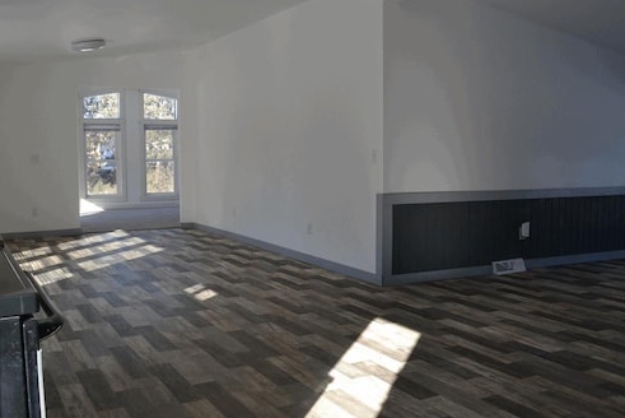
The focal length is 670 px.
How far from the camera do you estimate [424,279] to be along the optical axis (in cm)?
592

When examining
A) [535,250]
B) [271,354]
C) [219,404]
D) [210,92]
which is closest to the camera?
[219,404]

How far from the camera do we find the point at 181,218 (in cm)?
974

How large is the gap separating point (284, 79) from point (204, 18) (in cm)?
103

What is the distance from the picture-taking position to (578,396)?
327cm

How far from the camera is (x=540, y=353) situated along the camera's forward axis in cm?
394

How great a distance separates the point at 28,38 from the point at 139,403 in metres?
4.35

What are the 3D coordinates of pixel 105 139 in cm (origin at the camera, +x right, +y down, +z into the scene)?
(-404, -135, 1280)

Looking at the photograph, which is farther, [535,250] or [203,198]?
[203,198]

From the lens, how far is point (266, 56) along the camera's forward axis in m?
7.35

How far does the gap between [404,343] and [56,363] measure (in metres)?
2.01

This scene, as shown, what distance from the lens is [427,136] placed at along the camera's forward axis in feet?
19.1

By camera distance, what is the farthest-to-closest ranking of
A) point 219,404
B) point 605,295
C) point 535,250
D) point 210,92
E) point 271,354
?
point 210,92
point 535,250
point 605,295
point 271,354
point 219,404

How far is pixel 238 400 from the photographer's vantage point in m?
3.13

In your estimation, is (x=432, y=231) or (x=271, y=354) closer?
(x=271, y=354)

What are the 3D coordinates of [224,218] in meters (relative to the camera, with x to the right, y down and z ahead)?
(-1.15, 0.12, 8.69)

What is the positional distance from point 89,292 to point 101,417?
8.57ft

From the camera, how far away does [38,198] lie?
28.3ft

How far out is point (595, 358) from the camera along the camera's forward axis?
387cm

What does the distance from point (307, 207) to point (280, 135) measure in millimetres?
948

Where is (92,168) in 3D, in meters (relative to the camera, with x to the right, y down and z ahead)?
(-4.27, -0.78, 12.73)

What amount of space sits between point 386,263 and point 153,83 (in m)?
5.21

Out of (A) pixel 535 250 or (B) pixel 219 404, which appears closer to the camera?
(B) pixel 219 404
